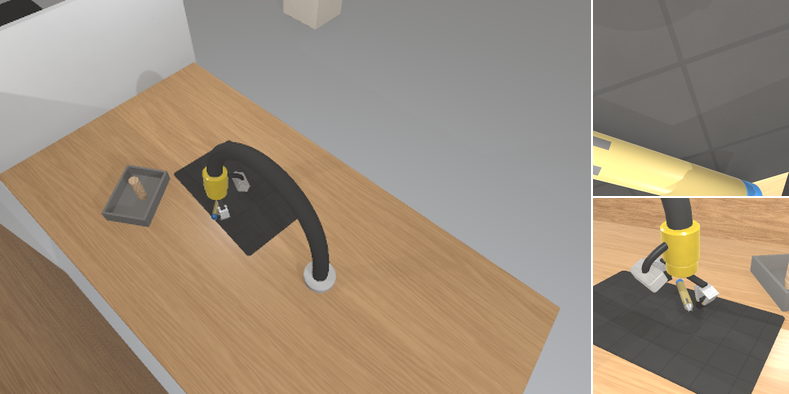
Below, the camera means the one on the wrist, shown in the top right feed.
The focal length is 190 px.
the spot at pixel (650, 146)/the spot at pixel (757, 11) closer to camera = The spot at pixel (757, 11)
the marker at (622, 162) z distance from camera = 2.8 in
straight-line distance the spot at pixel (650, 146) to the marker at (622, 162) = 0.7 in
